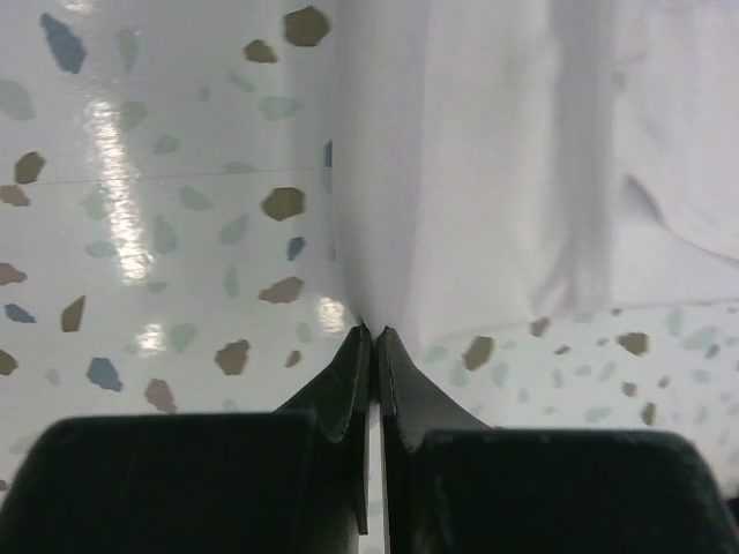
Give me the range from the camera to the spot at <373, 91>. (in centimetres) The camera is 19.1 centimetres from the spot at <373, 91>.
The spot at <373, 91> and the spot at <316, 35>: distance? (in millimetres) The distance is about 31 millimetres.
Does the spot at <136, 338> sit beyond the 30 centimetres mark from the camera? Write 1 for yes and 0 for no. 0
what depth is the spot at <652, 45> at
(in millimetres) I'd say 211 millimetres.
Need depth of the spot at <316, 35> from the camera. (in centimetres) Around 18.2 centimetres.
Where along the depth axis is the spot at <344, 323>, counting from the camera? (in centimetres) It's about 22.5 centimetres away.
